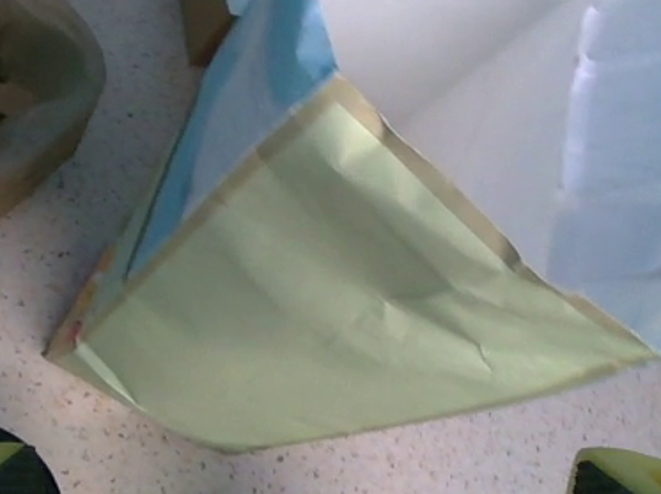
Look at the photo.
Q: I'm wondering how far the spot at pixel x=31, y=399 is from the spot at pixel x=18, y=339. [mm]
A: Best guess: 30 millimetres.
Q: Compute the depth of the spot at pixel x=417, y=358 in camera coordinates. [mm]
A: The camera is 193 millimetres from the spot at pixel x=417, y=358.
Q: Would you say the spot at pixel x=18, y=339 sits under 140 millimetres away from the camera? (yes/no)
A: no
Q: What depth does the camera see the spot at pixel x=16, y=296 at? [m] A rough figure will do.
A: The spot at pixel x=16, y=296 sits about 0.33 metres away.
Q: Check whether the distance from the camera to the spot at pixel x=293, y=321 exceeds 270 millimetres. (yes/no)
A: no
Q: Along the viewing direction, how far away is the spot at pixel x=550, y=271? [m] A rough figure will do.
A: Approximately 0.22 metres.
